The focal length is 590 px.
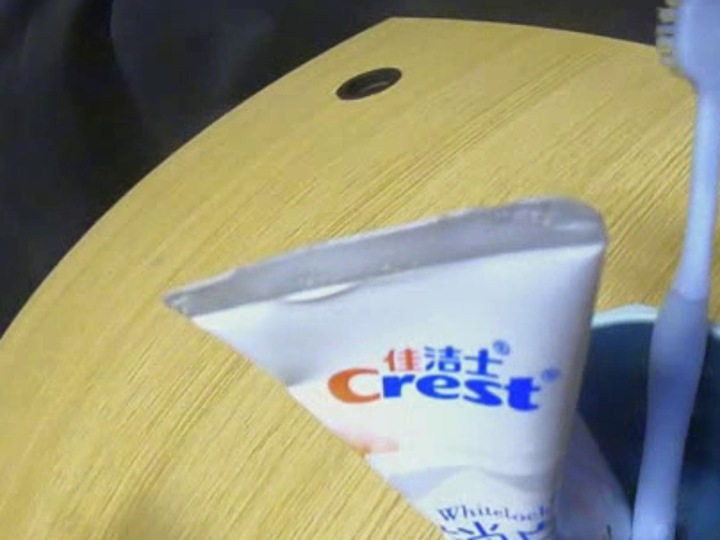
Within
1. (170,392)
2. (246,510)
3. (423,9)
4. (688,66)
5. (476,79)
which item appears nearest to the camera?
(688,66)

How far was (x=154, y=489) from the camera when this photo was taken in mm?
283

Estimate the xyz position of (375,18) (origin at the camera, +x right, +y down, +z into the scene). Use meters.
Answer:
(-0.019, -0.307, 0.575)

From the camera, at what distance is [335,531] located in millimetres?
218

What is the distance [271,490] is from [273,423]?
0.124 ft

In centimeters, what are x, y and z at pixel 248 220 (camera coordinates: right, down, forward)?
(-8.2, -4.2, 40.5)

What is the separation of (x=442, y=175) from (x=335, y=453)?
19.4cm

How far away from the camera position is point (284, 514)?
0.235 m

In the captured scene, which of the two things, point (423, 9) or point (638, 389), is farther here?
point (423, 9)

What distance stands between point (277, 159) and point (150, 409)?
22.8 cm

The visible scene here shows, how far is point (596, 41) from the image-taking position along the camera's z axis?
40.9 centimetres

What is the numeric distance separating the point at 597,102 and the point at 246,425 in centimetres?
30.3

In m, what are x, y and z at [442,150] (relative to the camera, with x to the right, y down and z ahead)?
(0.047, -0.087, 0.366)

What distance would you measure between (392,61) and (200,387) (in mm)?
355

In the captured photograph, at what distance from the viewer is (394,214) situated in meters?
0.337

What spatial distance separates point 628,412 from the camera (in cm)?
12.7

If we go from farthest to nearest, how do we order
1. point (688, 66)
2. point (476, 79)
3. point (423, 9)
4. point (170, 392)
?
1. point (423, 9)
2. point (476, 79)
3. point (170, 392)
4. point (688, 66)

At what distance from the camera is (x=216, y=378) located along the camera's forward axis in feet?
1.021

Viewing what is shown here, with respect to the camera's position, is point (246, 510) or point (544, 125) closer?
point (246, 510)

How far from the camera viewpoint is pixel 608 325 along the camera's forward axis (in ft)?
0.394

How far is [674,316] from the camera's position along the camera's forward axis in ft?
0.341

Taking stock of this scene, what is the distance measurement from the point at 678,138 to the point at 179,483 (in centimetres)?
35.1

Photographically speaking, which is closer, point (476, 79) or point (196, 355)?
point (196, 355)
